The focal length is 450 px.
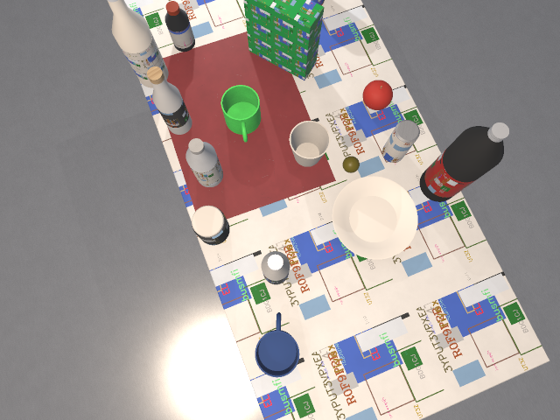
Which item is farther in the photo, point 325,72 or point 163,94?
point 325,72

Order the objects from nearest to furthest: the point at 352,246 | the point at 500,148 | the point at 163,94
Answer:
the point at 500,148
the point at 163,94
the point at 352,246

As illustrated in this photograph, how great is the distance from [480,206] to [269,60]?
46.43 inches

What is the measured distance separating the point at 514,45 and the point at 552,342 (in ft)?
4.266

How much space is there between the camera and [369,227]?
1039mm

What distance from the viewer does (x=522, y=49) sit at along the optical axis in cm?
203.7

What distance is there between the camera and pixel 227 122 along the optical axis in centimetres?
106.8

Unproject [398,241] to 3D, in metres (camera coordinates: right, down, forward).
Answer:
(0.270, 0.073, 1.021)

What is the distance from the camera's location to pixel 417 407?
3.118 feet

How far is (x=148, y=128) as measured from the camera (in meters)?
1.942

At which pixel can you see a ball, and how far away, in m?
[351, 164], 1.040 m

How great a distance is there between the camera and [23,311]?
1756 millimetres

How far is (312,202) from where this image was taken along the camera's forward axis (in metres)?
1.057

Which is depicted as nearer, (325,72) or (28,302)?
(325,72)

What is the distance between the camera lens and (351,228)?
3.405 feet

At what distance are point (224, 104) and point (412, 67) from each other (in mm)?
1261

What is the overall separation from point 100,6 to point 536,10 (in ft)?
6.663

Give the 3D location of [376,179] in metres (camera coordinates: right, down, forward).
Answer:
(0.226, -0.071, 1.048)
